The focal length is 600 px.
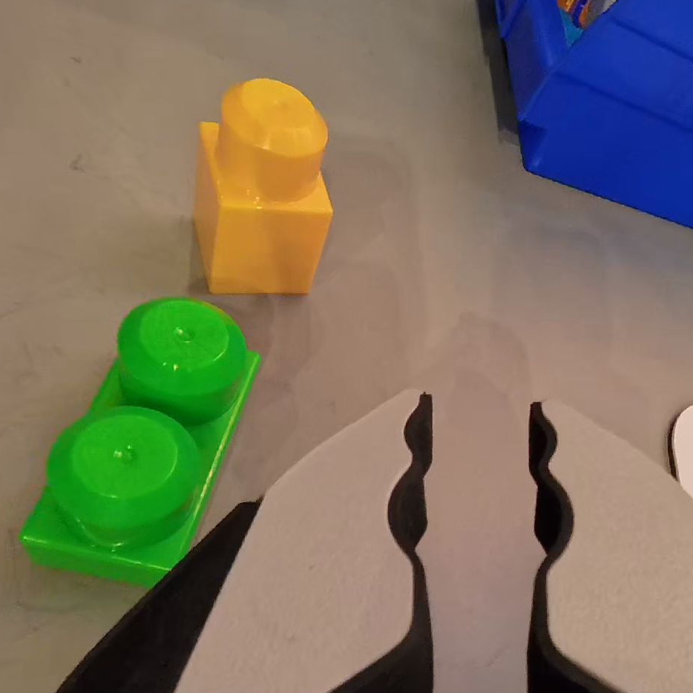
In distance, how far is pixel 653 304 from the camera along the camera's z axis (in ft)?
0.87

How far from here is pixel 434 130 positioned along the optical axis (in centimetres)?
28.9

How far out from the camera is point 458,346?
22.1 cm

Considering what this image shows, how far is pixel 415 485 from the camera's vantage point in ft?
0.34

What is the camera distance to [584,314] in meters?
0.25

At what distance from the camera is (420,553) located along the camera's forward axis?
0.17 m

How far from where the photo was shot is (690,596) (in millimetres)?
66

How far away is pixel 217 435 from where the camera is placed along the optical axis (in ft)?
0.52
